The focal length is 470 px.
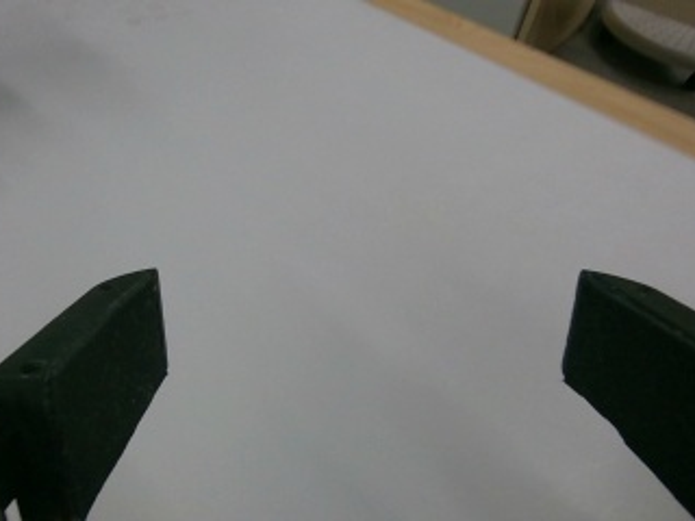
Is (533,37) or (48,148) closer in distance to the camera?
(48,148)

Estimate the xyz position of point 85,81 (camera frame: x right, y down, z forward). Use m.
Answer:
(-0.191, -0.131, 0.333)

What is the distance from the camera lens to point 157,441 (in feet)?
0.62

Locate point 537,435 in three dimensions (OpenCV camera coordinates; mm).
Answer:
(83, 76, 210)

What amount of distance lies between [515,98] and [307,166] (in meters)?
0.18

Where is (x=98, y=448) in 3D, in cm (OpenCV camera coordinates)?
(-3.8, 2.9, 7.0)

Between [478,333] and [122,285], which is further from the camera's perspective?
[478,333]

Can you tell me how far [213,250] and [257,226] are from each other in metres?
0.03

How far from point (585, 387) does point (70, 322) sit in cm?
9.2

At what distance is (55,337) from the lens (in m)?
0.07

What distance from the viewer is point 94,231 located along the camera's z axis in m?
0.25

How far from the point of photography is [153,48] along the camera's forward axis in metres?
0.37

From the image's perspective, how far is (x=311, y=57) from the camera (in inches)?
14.88

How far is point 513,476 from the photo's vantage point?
0.20 meters

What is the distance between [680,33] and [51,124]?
186.7cm

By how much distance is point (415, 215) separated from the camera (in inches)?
11.11

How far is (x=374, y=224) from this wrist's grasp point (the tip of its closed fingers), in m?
0.17

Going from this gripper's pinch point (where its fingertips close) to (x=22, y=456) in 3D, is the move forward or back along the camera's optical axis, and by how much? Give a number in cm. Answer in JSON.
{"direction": "back", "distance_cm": 5.1}

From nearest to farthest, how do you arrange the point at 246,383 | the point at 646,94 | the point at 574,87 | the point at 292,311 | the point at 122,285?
the point at 122,285 → the point at 246,383 → the point at 292,311 → the point at 574,87 → the point at 646,94

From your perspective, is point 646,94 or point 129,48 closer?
point 129,48

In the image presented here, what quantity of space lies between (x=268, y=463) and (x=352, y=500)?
0.120 ft

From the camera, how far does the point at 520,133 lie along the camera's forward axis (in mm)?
341

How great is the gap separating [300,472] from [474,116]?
10.74 inches

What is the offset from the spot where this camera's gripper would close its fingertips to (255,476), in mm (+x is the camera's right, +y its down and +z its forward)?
(-40, 80, 74)

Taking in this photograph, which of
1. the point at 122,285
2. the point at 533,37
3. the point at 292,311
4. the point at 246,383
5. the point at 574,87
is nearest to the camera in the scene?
the point at 122,285

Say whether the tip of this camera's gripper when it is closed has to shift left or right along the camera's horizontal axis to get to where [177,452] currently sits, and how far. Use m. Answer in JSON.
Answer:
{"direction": "left", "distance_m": 0.072}

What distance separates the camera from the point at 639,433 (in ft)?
0.26
